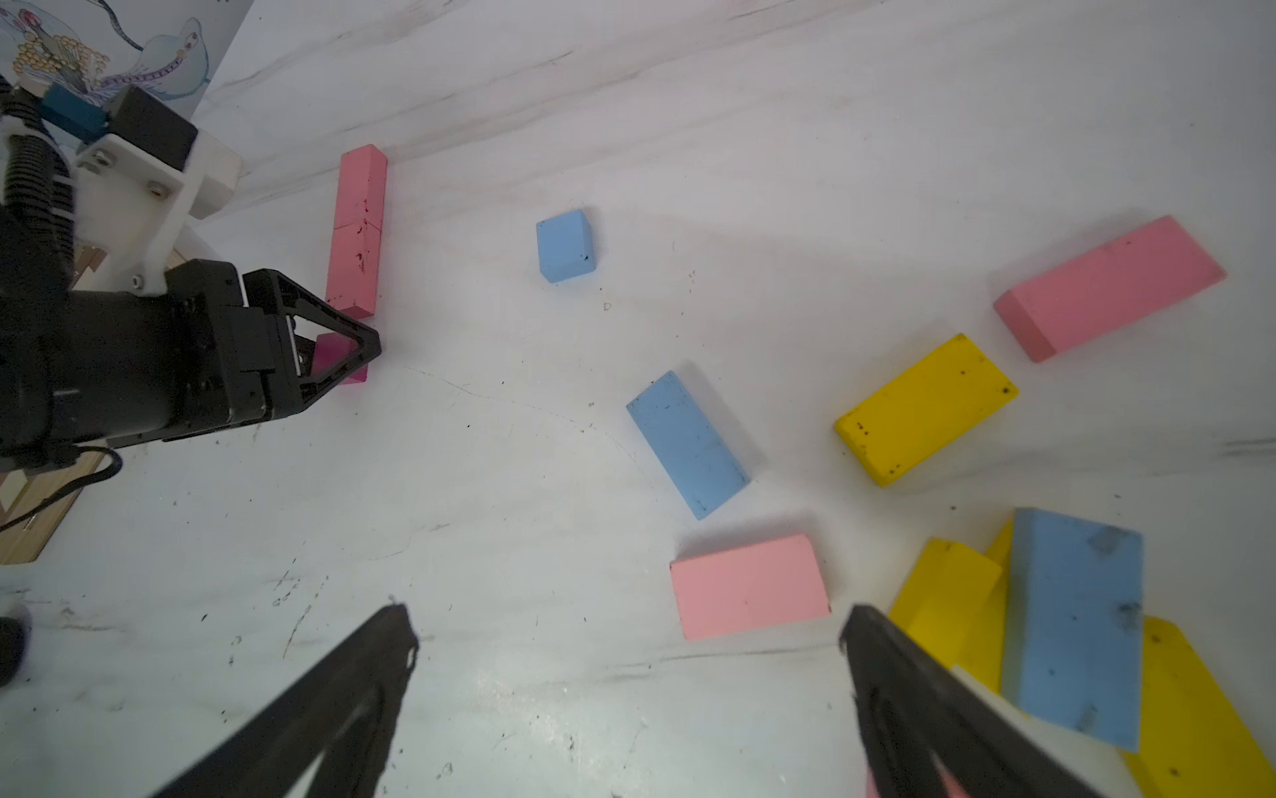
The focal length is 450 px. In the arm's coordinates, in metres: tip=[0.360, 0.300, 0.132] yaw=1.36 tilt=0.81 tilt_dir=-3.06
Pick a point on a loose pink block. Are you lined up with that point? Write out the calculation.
Loose pink block: pixel (749, 586)
Spot straight below the gripper: (695, 584)
Offset right in the picture ≈ 0.022 m
Offset up in the picture ≈ 0.000 m
Picture right, in the arm's axes = (cos(yaw), sin(yaw)) = (cos(1.36), sin(1.36)) = (0.209, 0.978)
Picture up, in the arm's axes = (-sin(yaw), cos(yaw)) = (-0.978, 0.209)
Move = offset right · picture right + offset up · picture up = 0.022 · (0.209, 0.978) + 0.000 · (-0.978, 0.209) = (0.005, 0.022) m
Goal = tip + move = (0.360, 0.300) + (0.005, 0.022) = (0.365, 0.322) m
Length of the move = √(0.005² + 0.022²) = 0.023 m
Lined up (within 0.02 m)? 0.023 ≥ 0.02, so no
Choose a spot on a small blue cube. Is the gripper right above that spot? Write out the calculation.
Small blue cube: pixel (563, 246)
Spot straight below the gripper: (695, 584)
Offset right in the picture ≈ -0.067 m
Offset up in the picture ≈ 0.163 m
Picture right, in the arm's axes = (cos(yaw), sin(yaw)) = (cos(1.36), sin(1.36)) = (0.209, 0.978)
Picture up, in the arm's axes = (-sin(yaw), cos(yaw)) = (-0.978, 0.209)
Move = offset right · picture right + offset up · picture up = -0.067 · (0.209, 0.978) + 0.163 · (-0.978, 0.209) = (-0.173, -0.031) m
Goal = tip + move = (0.360, 0.300) + (-0.173, -0.031) = (0.187, 0.269) m
Length of the move = √((-0.173)² + (-0.031)²) = 0.176 m
Lined up (within 0.02 m)? 0.176 ≥ 0.02, so no
